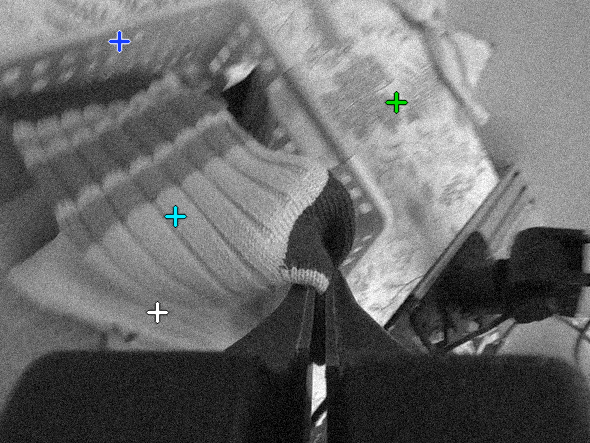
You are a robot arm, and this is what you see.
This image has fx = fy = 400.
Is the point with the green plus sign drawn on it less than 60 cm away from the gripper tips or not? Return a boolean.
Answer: True
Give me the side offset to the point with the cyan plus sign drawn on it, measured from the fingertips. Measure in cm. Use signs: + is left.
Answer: +4.9
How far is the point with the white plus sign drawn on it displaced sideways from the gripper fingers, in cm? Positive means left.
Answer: +7.3
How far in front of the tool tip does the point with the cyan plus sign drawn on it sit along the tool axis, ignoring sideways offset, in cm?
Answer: 0.6
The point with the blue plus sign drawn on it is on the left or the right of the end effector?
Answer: left
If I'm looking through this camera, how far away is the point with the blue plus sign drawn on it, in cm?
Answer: 22.4
